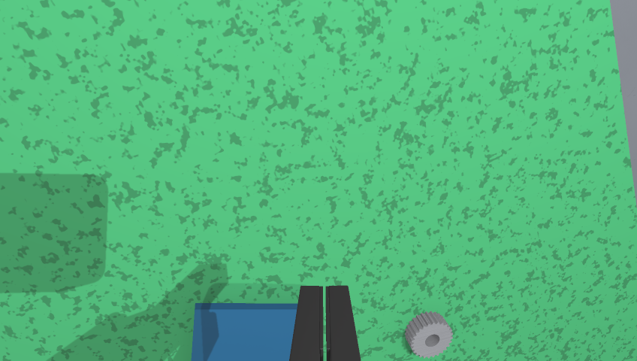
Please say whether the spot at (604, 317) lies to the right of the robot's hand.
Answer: Yes
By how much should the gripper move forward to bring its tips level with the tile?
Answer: Approx. 0.107 meters
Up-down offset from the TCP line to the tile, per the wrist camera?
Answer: Down: 0.108 meters
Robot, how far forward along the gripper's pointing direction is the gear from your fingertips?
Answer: Approx. 0.126 meters
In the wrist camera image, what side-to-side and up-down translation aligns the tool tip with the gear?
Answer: Right: 0.072 meters; down: 0.127 meters
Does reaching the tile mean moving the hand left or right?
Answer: Left
